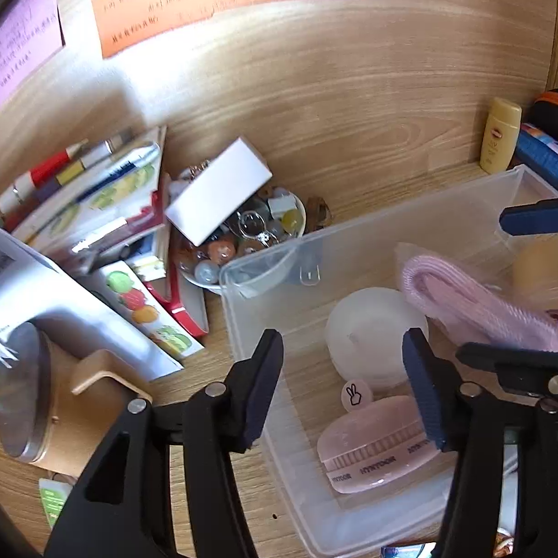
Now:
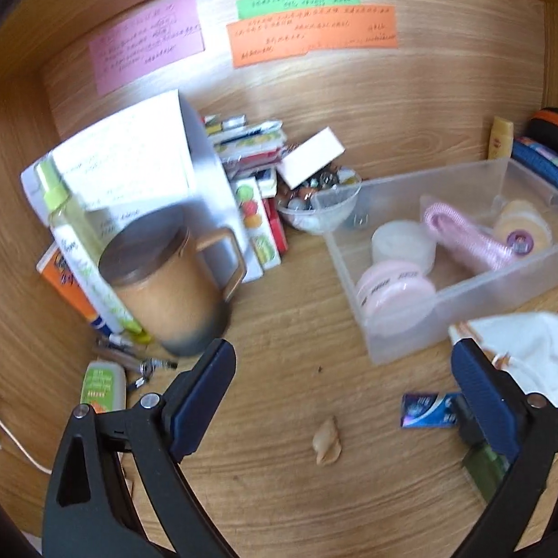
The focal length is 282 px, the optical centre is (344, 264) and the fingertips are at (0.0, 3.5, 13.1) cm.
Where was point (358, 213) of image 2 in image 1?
[304, 265]
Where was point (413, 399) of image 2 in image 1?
[395, 552]
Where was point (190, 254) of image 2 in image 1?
[67, 403]
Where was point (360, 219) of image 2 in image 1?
[308, 272]
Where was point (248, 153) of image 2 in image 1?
[98, 230]
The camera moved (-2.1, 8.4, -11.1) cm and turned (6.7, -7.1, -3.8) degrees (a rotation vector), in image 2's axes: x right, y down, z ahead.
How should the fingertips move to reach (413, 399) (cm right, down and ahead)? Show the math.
In image 1: (395, 552)
Lens distortion: too large to triangulate
Estimated depth ≈ 18.2 cm
Right of the camera ≈ 5.0 cm
Down from the camera ≈ 9.8 cm
Offset = (right, down, depth) - fingertips = (5.0, 9.8, 18.2) - (0.0, 3.5, 13.1) = (5.0, 6.3, 5.1) cm
Would closing now pinch that exact spot? no
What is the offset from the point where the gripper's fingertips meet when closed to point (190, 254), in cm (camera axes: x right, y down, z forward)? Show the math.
In image 1: (67, 403)
Lens distortion: too large to triangulate
Estimated depth ≈ 19.5 cm
Right of the camera ≈ -11.9 cm
Down from the camera ≈ -0.8 cm
Offset = (right, down, depth) - fingertips = (-11.9, -0.8, 19.5) - (0.0, 3.5, 13.1) = (-11.9, -4.3, 6.4) cm
Would closing now pinch that exact spot? no
